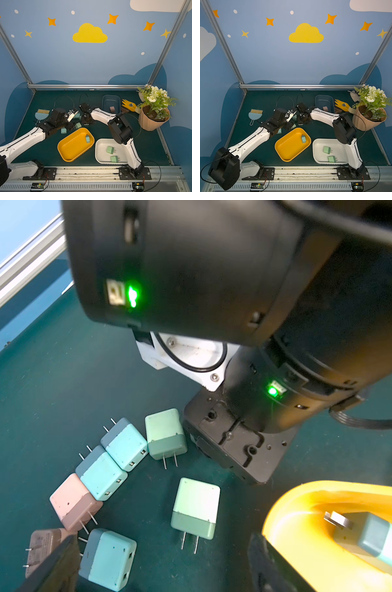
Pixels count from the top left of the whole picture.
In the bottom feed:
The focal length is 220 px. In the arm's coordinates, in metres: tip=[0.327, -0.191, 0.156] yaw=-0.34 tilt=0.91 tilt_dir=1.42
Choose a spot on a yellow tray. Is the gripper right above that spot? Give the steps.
Yellow tray: at (304, 542)
Going straight down, the gripper lands at: (194, 522)
Error right in the image ~ 0.094 m
Error up in the image ~ -0.016 m
Image right, in the arm's axes = (cos(yaw), sin(yaw)) = (cos(-0.34), sin(-0.34)) = (0.943, -0.333)
Image up, in the arm's axes = (-sin(yaw), cos(yaw)) = (0.333, 0.943)
Move = error right * image right + error up * image up = 0.094 * (0.943, -0.333) + (-0.016) * (0.333, 0.943) = (0.083, -0.046) m
Target = tip + move = (0.327, -0.191) + (0.083, -0.046) = (0.410, -0.237) m
Distance to move = sqrt(0.083**2 + (-0.046)**2) = 0.095 m
Lined up (within 0.02 m)? 0.095 >= 0.02, so no
